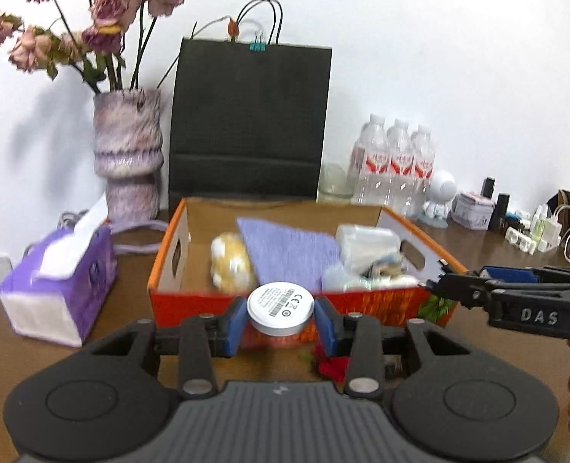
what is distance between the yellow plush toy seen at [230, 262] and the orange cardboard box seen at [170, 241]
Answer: 7.5 cm
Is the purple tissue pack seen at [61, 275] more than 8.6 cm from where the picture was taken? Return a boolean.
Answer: true
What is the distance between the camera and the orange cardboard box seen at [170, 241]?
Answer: 28.5 cm
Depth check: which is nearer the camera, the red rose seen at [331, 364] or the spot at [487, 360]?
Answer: the spot at [487, 360]
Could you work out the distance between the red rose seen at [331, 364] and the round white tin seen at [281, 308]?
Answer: 11.3 cm
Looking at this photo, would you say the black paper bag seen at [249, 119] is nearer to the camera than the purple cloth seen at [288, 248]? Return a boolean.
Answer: false
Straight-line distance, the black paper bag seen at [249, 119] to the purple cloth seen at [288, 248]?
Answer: 23.7 cm
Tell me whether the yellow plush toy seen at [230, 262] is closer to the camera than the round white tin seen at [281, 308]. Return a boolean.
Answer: false
